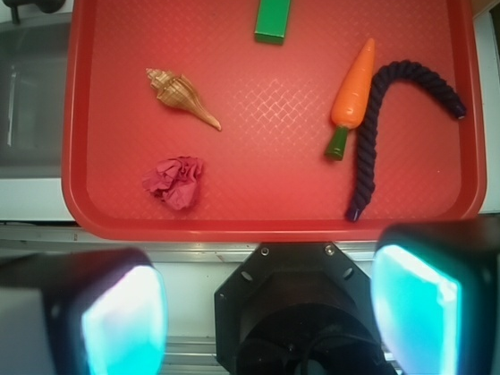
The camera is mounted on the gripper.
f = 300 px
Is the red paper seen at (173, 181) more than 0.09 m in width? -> nope
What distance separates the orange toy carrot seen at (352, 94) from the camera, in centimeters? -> 27.1 cm
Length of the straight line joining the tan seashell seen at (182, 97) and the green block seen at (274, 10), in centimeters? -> 12.4 cm
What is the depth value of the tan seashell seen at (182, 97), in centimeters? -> 26.1 cm
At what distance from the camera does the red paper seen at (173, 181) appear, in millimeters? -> 249 mm
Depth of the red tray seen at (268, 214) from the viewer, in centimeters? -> 28.3 cm
